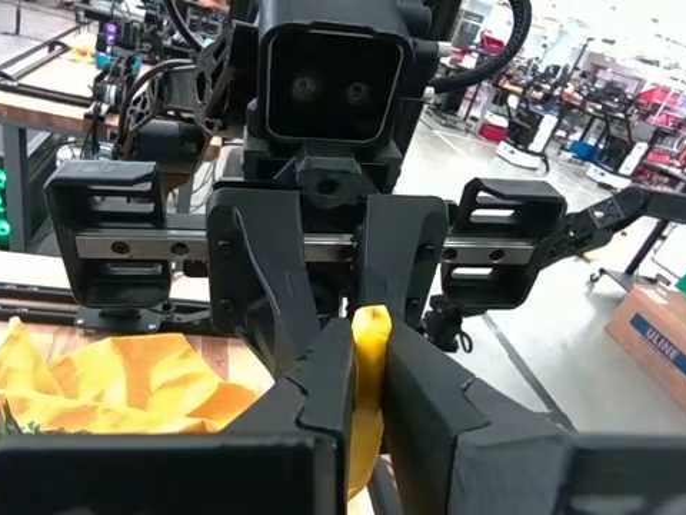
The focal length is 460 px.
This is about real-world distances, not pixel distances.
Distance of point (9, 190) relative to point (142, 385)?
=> 149 centimeters
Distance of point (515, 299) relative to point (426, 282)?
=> 5 centimeters
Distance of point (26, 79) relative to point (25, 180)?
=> 38 centimeters
